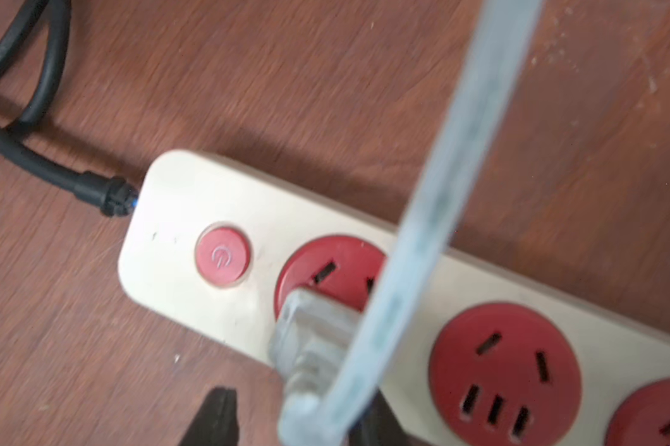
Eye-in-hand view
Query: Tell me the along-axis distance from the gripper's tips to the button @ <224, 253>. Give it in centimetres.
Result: 3.8 centimetres
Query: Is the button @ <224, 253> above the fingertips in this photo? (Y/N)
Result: Y
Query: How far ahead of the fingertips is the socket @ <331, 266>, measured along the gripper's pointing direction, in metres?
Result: 0.031 metres
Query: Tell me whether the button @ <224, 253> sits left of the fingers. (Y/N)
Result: Y
